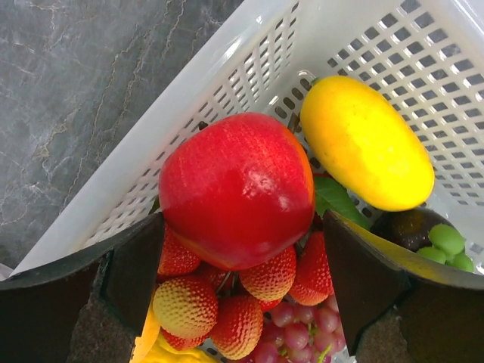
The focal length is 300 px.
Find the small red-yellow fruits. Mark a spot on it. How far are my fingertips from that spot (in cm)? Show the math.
Where the fingertips would meet: at (242, 219), depth ≈ 14.9 cm
Small red-yellow fruits: at (250, 276), depth ≈ 17.8 cm
Ahead = object depth − fingertip depth = 17.8 − 14.9 = 2.9 cm
Right of the fingertips ≈ 0.4 cm
Down from the fingertips ≈ 3.8 cm
Distance = √(ahead² + right² + down²) = √(2.9² + 0.4² + 3.8²) = 4.8 cm
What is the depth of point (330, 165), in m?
0.188
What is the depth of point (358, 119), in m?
0.167
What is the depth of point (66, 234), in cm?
13.1
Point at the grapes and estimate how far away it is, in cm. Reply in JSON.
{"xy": [291, 333], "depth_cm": 21.7}
